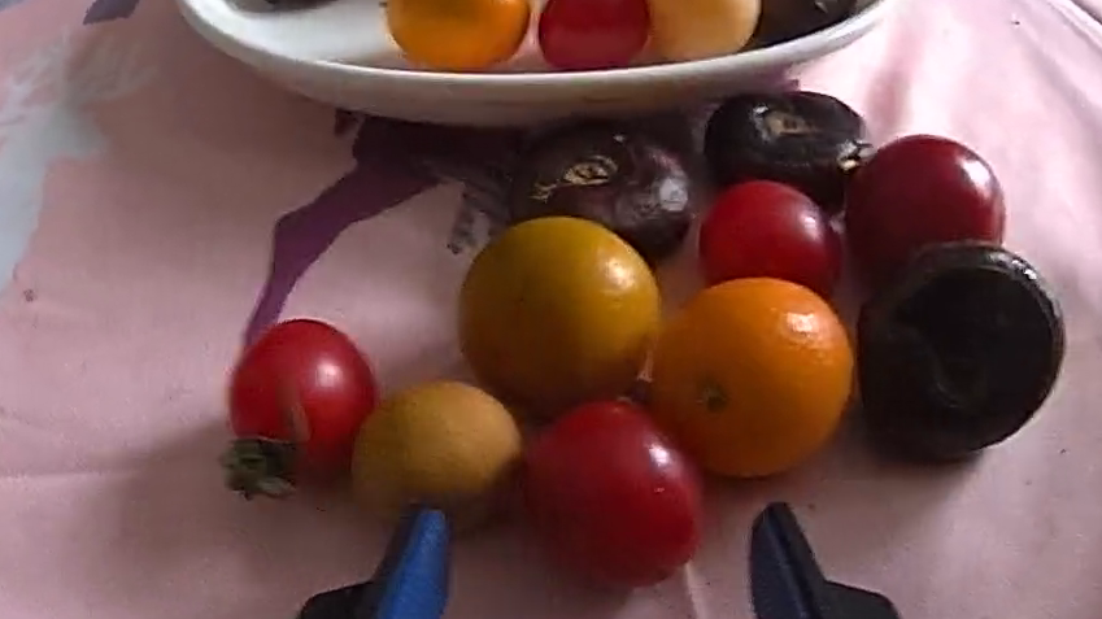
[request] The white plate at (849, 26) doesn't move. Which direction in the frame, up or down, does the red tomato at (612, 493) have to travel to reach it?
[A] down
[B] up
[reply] [B] up
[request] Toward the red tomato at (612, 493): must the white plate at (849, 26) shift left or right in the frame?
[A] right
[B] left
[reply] [B] left
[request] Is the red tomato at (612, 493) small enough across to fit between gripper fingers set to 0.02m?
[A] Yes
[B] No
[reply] [B] No
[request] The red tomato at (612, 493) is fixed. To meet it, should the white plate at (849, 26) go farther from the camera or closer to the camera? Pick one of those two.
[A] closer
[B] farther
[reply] [A] closer
